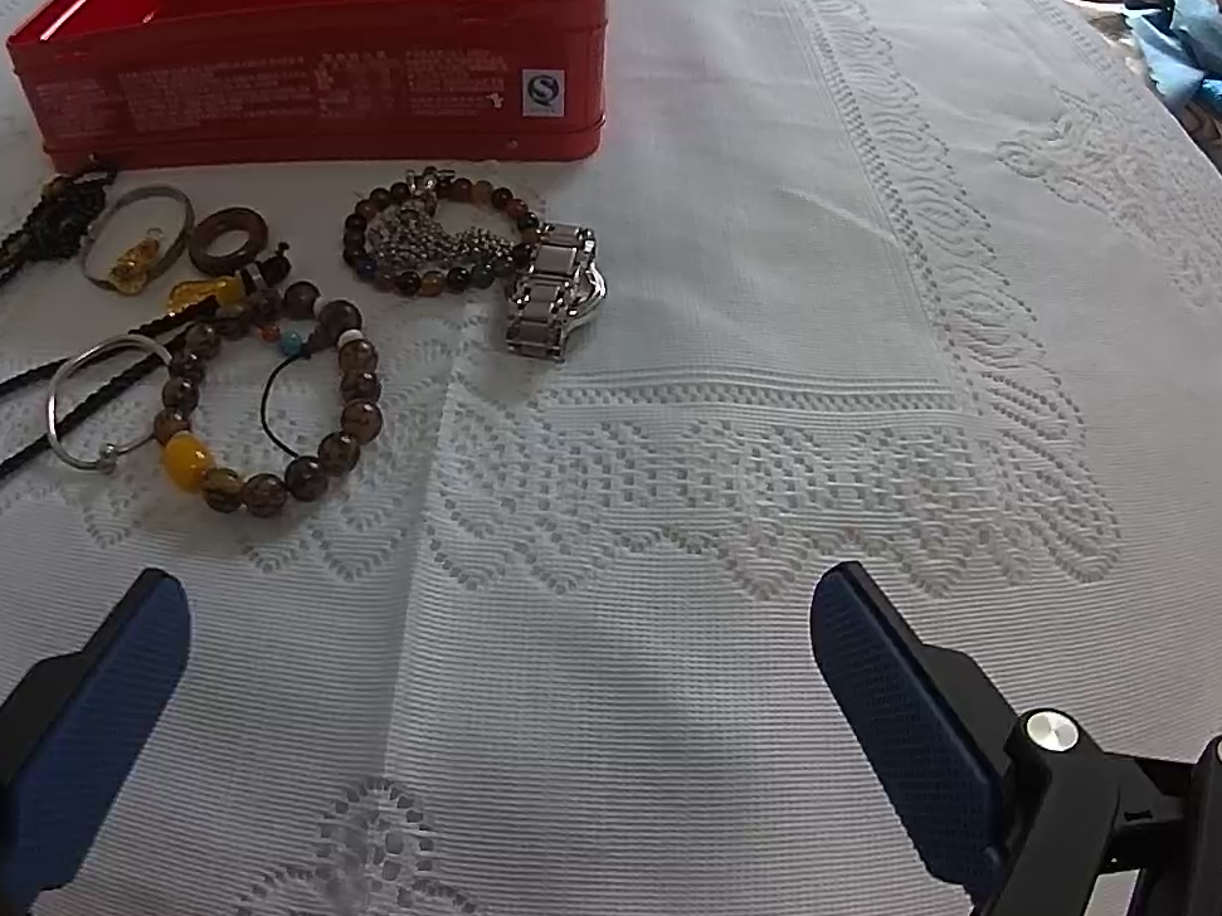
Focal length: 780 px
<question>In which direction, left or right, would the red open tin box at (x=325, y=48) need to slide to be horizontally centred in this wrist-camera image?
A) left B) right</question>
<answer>B</answer>
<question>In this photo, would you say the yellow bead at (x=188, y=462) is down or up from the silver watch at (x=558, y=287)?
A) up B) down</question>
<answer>B</answer>
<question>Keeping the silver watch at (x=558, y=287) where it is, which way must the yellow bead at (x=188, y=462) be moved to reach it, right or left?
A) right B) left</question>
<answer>A</answer>
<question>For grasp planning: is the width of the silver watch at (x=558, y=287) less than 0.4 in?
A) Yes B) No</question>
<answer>B</answer>
